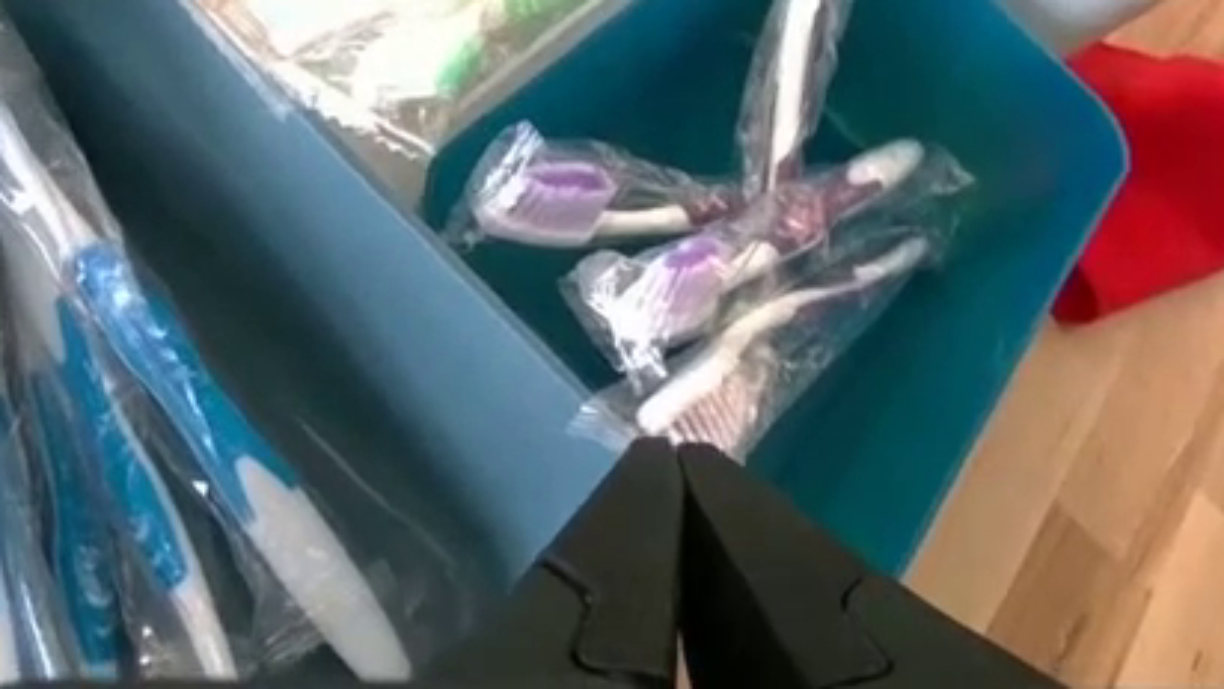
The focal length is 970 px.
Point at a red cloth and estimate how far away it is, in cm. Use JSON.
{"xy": [1216, 132], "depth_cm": 35.8}
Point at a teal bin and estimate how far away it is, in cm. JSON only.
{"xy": [952, 84], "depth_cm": 30.0}
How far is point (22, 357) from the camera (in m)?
0.184
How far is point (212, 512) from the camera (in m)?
0.189
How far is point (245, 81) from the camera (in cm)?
17.0
